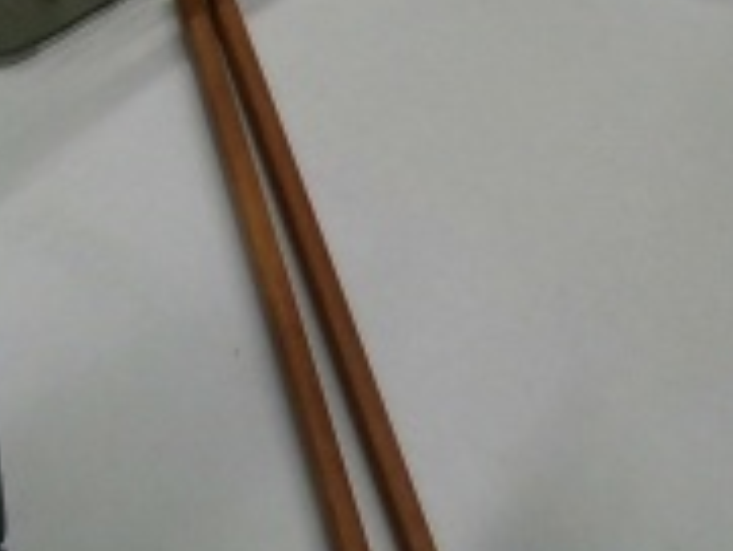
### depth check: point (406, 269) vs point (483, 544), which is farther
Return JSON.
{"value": "point (406, 269)"}

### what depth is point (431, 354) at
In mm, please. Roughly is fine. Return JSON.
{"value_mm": 182}

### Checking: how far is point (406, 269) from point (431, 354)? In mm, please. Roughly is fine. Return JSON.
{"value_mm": 24}

